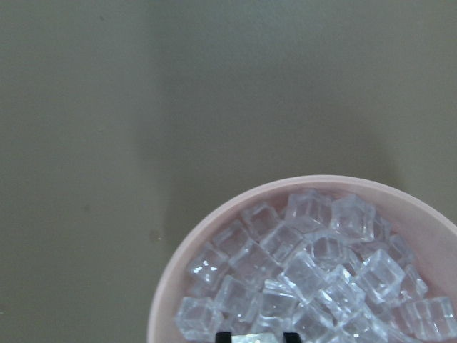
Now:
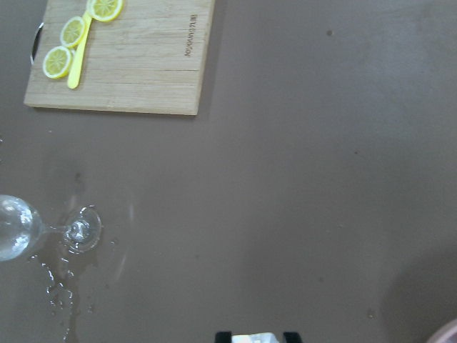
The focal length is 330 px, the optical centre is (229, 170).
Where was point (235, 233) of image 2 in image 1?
out of view
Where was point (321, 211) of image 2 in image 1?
[73, 115]
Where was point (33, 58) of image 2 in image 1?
out of view
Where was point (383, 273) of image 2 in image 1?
[163, 180]
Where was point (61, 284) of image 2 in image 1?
out of view
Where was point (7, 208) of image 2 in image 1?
out of view
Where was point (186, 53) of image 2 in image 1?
out of view
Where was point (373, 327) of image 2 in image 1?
[161, 252]
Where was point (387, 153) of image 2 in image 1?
[144, 15]
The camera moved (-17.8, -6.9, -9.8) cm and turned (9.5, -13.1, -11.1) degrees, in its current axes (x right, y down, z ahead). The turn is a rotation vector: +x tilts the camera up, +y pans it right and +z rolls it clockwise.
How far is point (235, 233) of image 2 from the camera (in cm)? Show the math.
In image 1: out of view, so can't triangulate
Depth ≈ 44.6 cm
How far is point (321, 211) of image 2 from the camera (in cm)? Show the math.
In image 1: (73, 115)
Lens distortion: small
Corrected for the turn = (73, 115) rotated by (-9.5, 13.1, 11.1) degrees = (166, 153)
Shift in x = 166 - 321 = -155 px
Pixels from centre = 166 - 229 = -63 px
Depth = (focal length · move right - pixels from centre · move ahead) / shift = (330 · (-17.8) - (-63) · (-9.8)) / (-155) = (-5874 - 617.4) / (-155) = -6491.4 / (-155) = 41.9 cm
